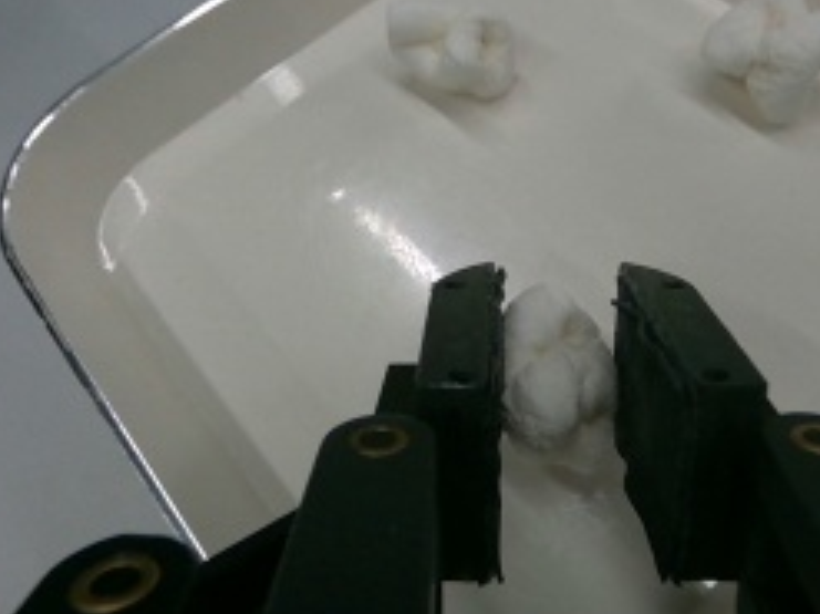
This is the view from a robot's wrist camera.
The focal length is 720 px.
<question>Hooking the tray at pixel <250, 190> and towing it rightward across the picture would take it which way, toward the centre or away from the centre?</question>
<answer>Toward the centre.</answer>
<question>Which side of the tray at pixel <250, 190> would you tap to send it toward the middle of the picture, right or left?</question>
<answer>Left.</answer>
